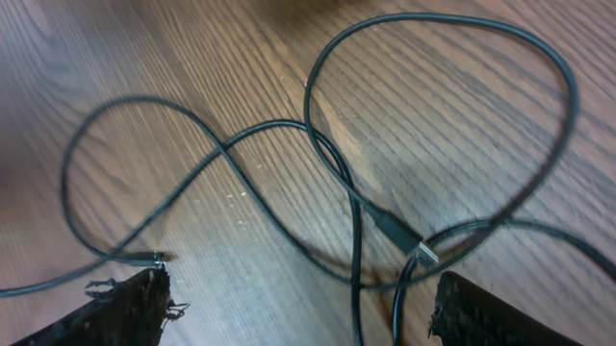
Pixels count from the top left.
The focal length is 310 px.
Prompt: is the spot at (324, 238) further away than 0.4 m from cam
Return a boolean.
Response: False

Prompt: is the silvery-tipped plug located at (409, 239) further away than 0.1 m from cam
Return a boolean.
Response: True

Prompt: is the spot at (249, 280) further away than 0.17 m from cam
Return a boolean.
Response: True

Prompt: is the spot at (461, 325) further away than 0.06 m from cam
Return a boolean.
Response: True

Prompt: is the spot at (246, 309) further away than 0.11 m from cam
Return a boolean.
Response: True

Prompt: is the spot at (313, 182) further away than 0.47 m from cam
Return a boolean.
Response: False

